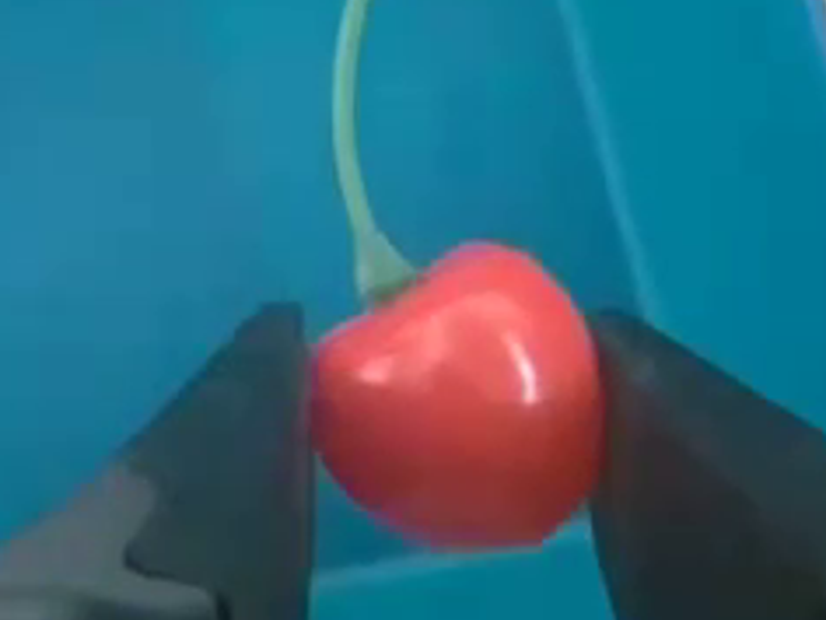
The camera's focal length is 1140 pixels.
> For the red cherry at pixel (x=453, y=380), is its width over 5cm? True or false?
false
